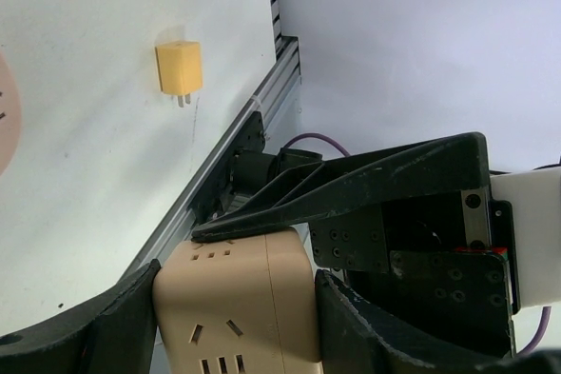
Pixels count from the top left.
### If this photo were converted to a disparity image with closer points shown lighter, which would be darker, the small yellow plastic plug @ (179,69) or the beige cube-shaped plastic power socket @ (239,333)?
The small yellow plastic plug

### To hold on to the small yellow plastic plug @ (179,69) for as long as possible while panning, which way should the camera go, right or left?
Left

### Suppose a cable pulls the beige cube-shaped plastic power socket @ (239,333) and the small yellow plastic plug @ (179,69) toward the lens at the same speed. Does the beige cube-shaped plastic power socket @ (239,333) arrive first?
Yes

### Is a leftward sweep from the image centre the one that risks meeting the small yellow plastic plug @ (179,69)?
Yes

